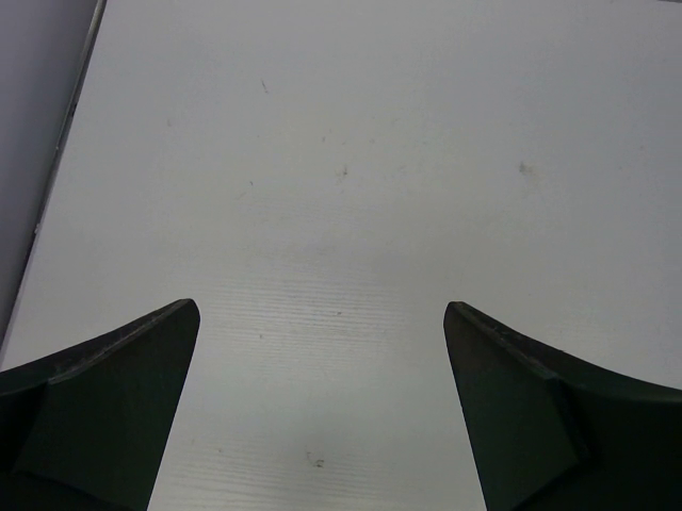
What distance separates point (185, 68) from the camera, in millimetres? Tell me briefly.
=> Depth: 451 mm.
Please tell me the depth of point (192, 229) as seen from the camera. (Unit: millimetres) Tell me briefly.
=> Close to 402 mm.
What's the additional depth of point (293, 160) compared with point (78, 398), in millimetres? Tell me briefly.
=> Approximately 347 mm.
How far is point (558, 334) located from point (499, 118), in millimetres? Tell me briefly.
=> I get 237 mm.
Please report the distance between the lens and point (499, 118). (Unit: millimetres) Tell me briefly.
=> 454 mm from the camera.
camera to point (177, 484) distance pls
(Unit: millimetres) Tell me briefly.
=> About 342 mm from the camera.
Point (558, 334) is how far from the camera, in millimetres? Tell me briefly.
=> Its depth is about 392 mm.
